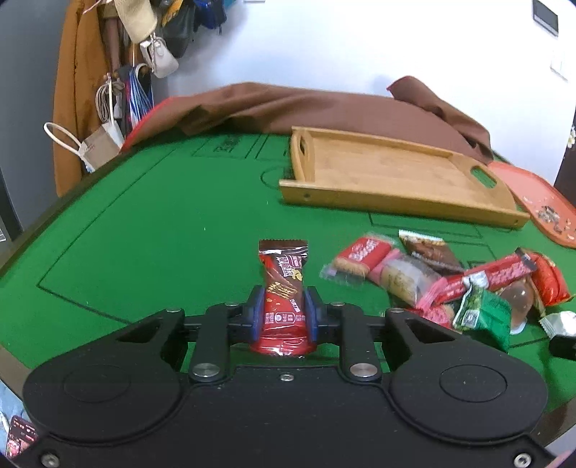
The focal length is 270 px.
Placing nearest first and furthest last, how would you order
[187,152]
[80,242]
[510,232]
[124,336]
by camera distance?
[124,336]
[80,242]
[510,232]
[187,152]

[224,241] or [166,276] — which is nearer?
[166,276]

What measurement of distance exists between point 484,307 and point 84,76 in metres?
1.085

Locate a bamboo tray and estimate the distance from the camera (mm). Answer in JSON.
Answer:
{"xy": [396, 205], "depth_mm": 297}

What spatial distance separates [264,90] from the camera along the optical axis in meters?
0.509

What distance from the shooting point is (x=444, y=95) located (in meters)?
0.874

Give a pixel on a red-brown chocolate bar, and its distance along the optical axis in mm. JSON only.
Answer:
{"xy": [284, 284], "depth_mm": 157}

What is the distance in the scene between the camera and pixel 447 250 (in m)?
0.228

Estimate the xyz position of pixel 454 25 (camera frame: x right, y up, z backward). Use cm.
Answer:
(67.3, 81.2, -68.3)

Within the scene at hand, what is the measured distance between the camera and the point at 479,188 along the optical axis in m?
0.380

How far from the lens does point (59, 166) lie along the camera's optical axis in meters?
0.643

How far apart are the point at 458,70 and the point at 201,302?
1.203 meters

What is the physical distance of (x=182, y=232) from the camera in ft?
0.837

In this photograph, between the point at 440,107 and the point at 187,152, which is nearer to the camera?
the point at 187,152

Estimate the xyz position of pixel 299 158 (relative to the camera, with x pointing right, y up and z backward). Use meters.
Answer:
(0.015, 0.084, -0.326)

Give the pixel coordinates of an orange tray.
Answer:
[533,187]

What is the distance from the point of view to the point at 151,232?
0.253m

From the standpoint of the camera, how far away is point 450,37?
72.2 cm

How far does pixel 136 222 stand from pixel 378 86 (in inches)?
39.13

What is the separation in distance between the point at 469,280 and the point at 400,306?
7.0 cm
